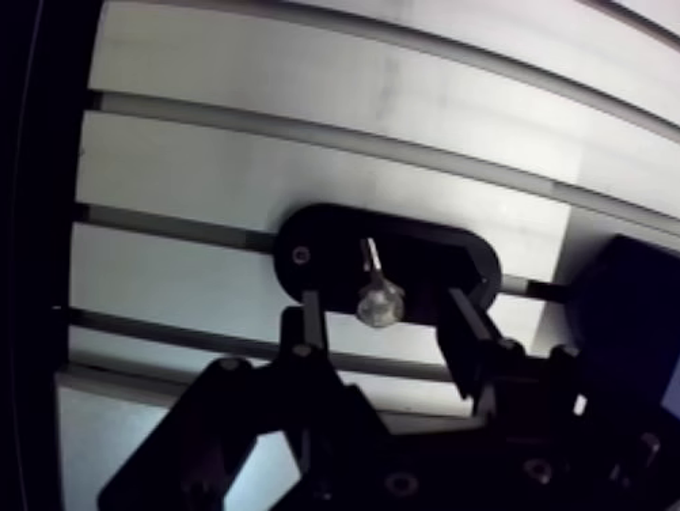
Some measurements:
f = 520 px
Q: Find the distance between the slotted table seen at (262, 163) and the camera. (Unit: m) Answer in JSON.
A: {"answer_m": 0.214}
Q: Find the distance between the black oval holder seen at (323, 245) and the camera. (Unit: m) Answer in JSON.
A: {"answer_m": 0.217}
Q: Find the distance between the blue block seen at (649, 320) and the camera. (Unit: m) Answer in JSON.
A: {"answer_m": 0.211}
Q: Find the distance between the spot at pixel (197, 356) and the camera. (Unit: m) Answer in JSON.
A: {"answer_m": 0.231}
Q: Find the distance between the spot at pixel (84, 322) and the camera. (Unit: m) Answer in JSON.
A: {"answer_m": 0.223}
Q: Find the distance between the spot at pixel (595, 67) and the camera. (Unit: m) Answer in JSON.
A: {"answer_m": 0.223}
